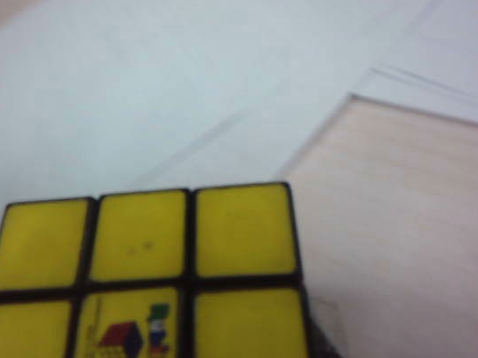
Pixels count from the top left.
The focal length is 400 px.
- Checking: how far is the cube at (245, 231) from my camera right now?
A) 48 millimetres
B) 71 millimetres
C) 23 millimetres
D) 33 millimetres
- B
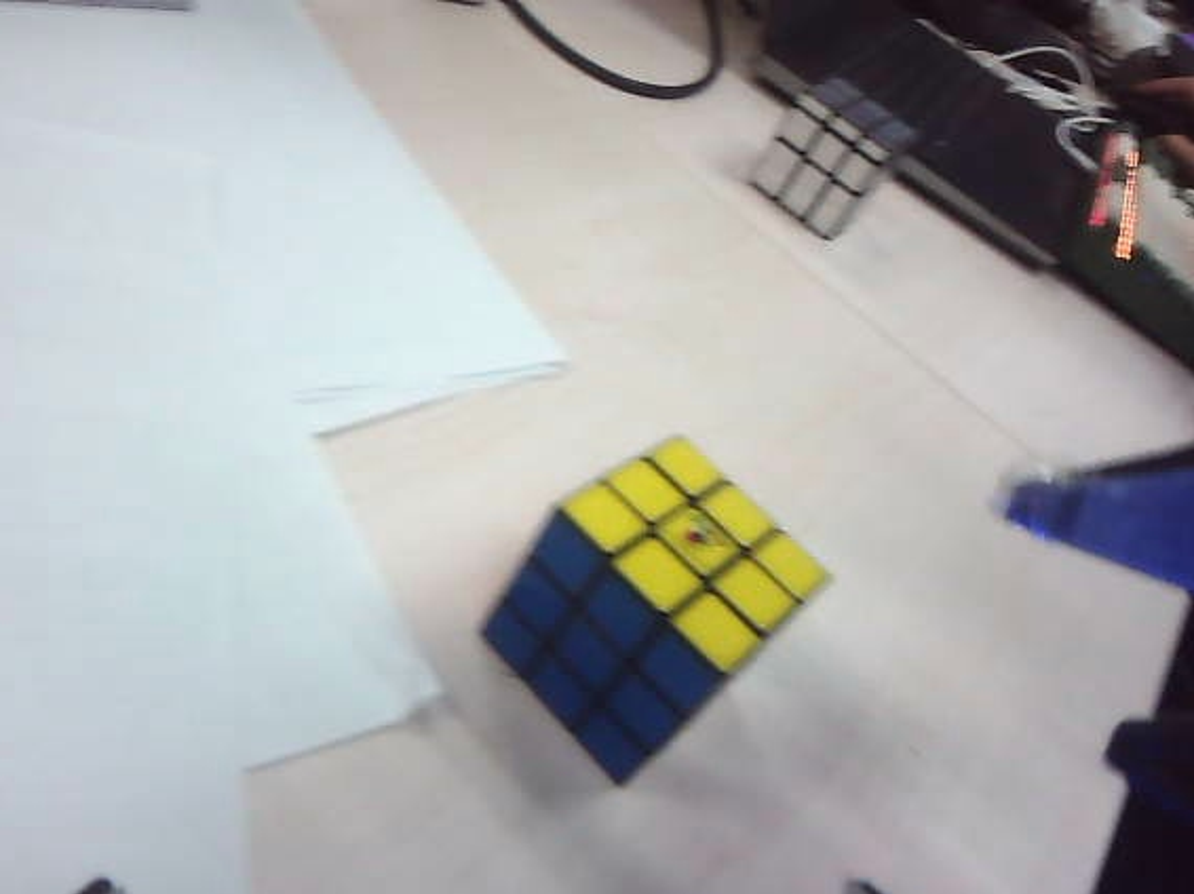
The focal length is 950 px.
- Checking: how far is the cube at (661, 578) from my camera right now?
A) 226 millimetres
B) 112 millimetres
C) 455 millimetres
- A
